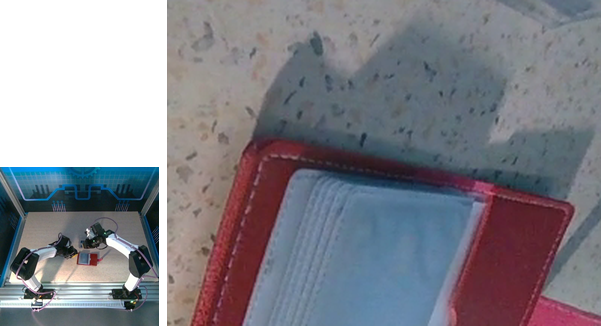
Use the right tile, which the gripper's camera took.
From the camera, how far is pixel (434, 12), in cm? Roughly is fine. 15
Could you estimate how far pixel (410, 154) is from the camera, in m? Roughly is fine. 0.16
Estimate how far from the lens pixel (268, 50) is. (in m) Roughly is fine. 0.11
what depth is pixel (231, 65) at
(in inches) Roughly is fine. 4
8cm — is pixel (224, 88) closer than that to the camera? No
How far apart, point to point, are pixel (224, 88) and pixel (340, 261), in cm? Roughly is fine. 5
